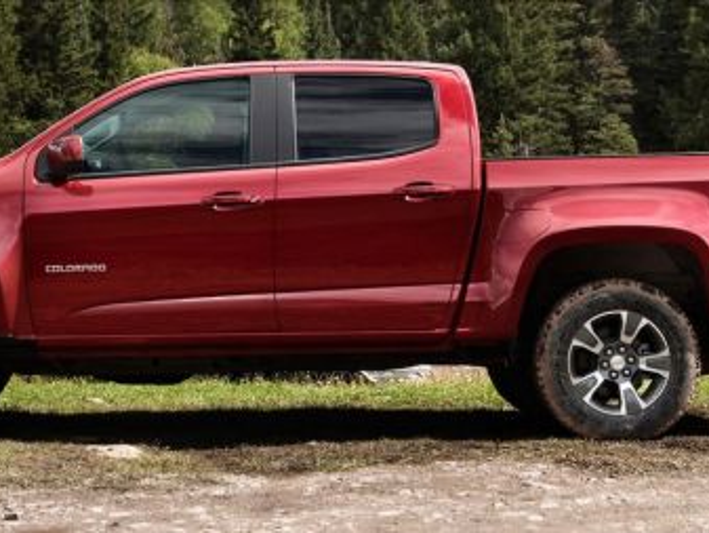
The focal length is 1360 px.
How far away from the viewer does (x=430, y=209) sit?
22.8ft

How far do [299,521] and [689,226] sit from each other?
2.86 m

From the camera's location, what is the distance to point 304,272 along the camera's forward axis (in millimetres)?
6909

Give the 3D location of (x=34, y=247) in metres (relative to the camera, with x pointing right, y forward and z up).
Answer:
(-1.63, 6.86, 0.10)

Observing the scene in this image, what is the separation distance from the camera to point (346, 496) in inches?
221

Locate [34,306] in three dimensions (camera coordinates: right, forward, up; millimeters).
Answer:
(-1634, 6877, -205)

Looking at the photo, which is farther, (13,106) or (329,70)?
(13,106)

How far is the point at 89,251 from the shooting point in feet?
22.4

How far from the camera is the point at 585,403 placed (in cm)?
704

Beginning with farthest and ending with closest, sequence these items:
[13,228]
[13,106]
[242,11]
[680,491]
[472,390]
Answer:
[242,11], [13,106], [472,390], [13,228], [680,491]

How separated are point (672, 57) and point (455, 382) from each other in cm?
6418

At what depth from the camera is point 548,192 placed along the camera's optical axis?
6.96m

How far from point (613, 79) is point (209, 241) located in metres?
65.6

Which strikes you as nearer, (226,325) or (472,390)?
(226,325)

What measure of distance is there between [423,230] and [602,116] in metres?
62.5

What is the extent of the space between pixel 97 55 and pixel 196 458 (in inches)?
2724

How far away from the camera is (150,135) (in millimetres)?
7014

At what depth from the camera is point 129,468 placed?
6198 mm

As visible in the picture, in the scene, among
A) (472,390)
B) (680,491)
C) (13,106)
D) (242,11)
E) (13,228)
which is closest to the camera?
(680,491)

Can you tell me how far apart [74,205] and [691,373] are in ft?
10.6

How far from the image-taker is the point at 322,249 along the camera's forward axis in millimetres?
6888

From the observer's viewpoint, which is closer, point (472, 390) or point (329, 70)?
point (329, 70)

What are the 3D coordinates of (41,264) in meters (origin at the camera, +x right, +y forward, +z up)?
(-1.60, 6.86, 0.01)
